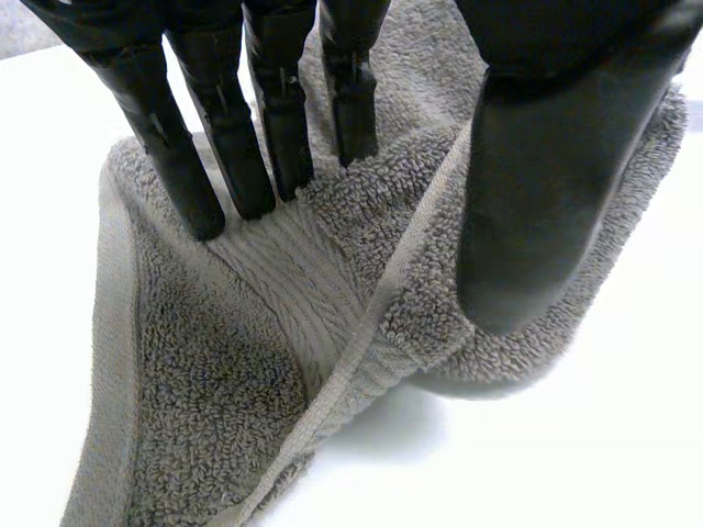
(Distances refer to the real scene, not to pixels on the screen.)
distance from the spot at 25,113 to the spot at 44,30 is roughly 12 inches
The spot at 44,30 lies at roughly 24 inches from the camera.
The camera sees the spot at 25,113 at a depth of 16 inches.
